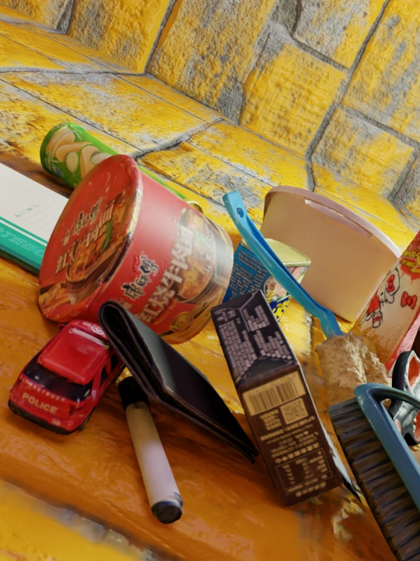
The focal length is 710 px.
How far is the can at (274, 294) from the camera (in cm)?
73.4
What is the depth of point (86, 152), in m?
0.82
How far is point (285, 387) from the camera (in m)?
0.47
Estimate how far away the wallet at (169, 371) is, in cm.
48.3
